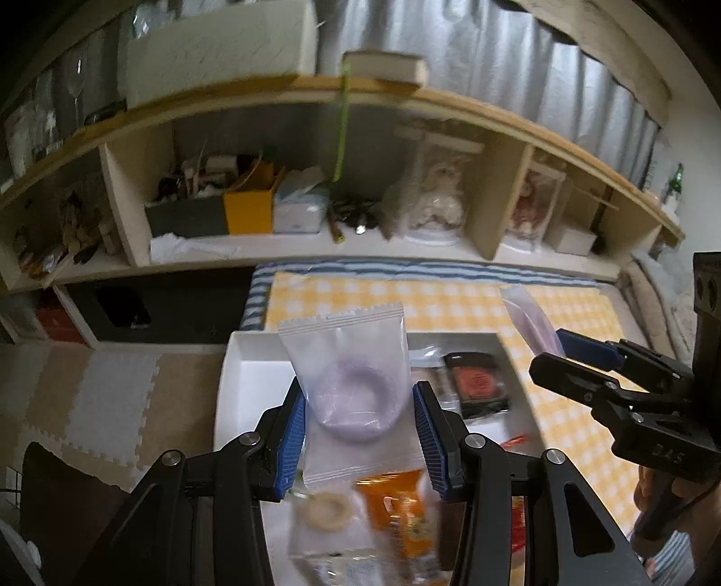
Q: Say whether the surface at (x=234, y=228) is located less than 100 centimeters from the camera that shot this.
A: Yep.
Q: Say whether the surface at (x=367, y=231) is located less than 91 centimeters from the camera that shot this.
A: Yep.
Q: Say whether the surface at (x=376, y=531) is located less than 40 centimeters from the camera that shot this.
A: Yep.
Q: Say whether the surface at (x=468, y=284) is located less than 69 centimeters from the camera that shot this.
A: Yep.
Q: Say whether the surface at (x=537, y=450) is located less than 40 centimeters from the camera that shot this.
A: Yep.
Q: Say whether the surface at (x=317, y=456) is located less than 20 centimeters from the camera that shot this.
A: Yep.
